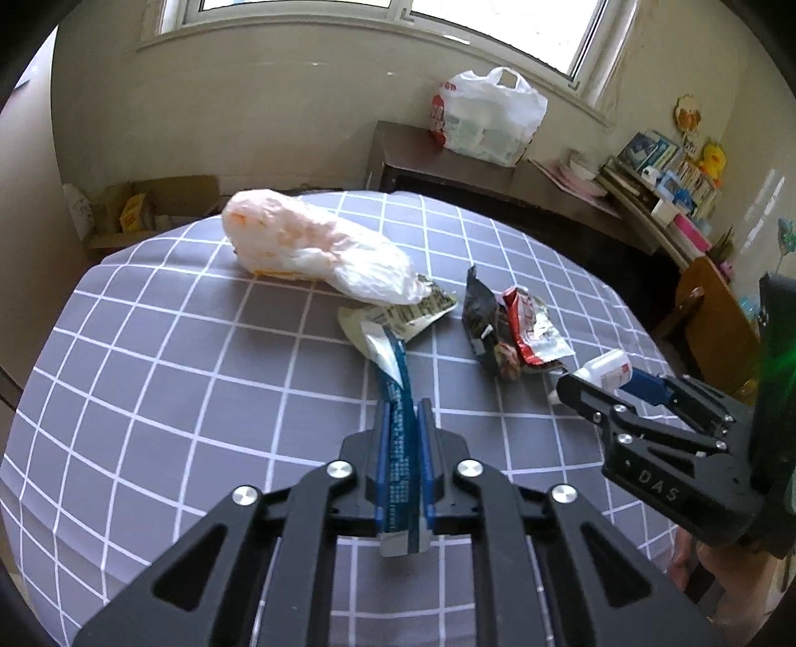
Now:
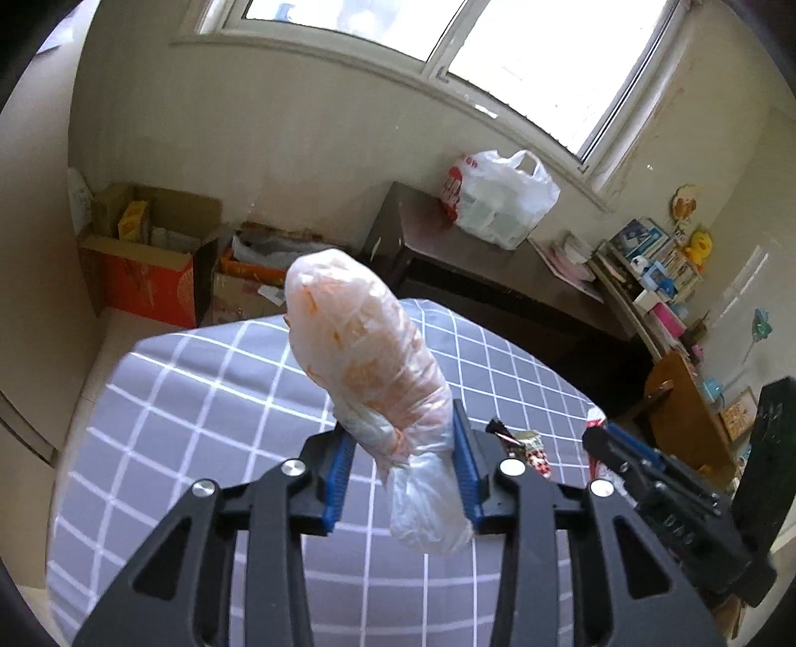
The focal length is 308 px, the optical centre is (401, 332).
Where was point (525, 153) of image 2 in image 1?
[503, 69]
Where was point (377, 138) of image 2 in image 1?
[353, 83]
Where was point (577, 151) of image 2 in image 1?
[566, 70]
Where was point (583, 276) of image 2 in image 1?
[595, 192]
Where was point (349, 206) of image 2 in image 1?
[340, 154]
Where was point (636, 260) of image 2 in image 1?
[646, 171]
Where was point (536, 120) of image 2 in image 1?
[513, 44]
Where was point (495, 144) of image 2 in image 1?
[472, 67]
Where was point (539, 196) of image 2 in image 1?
[525, 107]
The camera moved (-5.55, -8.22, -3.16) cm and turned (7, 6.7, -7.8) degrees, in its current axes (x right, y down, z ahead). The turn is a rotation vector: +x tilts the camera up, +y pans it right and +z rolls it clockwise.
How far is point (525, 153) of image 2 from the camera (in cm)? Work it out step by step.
In image 1: (503, 69)
Lens distortion: too large to triangulate
Estimated depth ~ 67.4 cm
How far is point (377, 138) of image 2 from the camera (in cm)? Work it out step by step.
In image 1: (353, 83)
Lens distortion: too large to triangulate
Estimated depth ~ 74.5 cm
